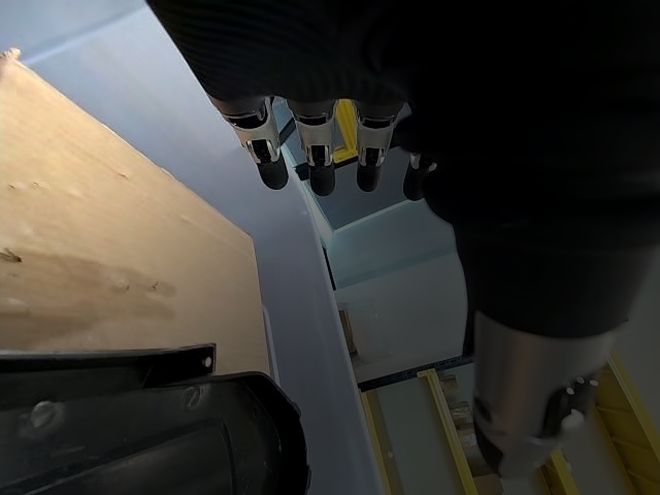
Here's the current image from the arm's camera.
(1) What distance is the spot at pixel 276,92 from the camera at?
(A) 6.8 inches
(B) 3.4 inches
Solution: (B)
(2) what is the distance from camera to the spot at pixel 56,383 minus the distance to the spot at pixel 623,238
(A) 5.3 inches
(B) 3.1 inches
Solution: (B)
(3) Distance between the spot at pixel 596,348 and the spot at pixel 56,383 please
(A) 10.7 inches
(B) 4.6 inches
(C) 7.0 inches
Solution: (C)
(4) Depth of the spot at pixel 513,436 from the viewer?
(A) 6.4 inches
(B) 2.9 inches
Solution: (B)
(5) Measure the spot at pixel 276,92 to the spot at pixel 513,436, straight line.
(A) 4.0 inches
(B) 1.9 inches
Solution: (A)
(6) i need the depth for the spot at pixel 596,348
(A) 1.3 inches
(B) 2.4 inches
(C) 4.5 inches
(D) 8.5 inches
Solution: (B)
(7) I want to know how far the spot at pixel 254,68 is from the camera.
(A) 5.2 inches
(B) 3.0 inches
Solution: (B)
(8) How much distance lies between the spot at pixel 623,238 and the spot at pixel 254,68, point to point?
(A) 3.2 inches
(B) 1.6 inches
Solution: (A)
